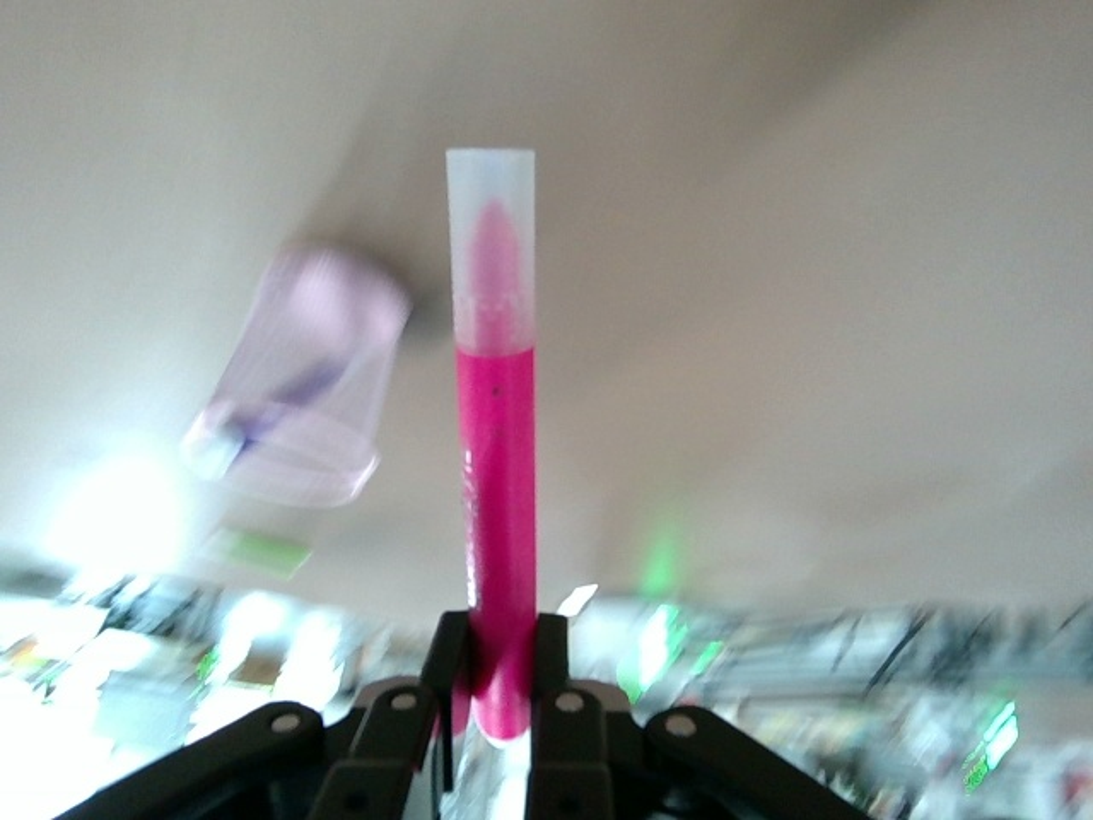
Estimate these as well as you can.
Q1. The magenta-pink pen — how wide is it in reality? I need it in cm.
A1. roughly 1.4 cm

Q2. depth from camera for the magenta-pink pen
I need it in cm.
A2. roughly 11.3 cm

